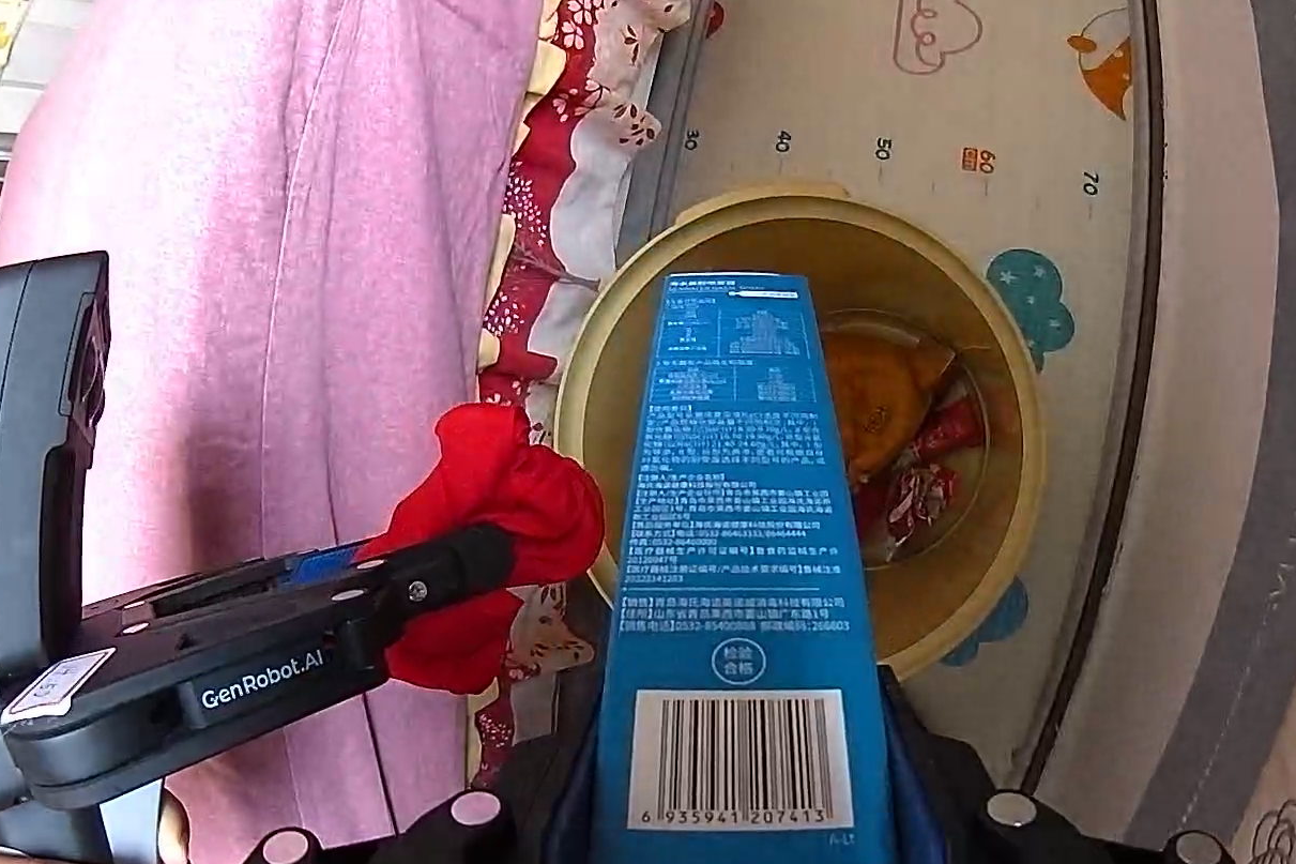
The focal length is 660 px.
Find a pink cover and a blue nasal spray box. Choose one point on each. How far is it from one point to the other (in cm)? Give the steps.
Pink cover: pixel (278, 118), depth ≈ 20.2 cm
Blue nasal spray box: pixel (742, 746), depth ≈ 9.8 cm
Gap in the image plane ≈ 30.2 cm
Depth gap = 20.2 − 9.8 = 10.4 cm
Distance = √(gap in the image plane² + depth gap²) = √(30.2² + 10.4²) = 31.9 cm
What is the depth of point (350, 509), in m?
0.315
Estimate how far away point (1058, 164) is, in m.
0.489
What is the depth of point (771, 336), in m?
0.161
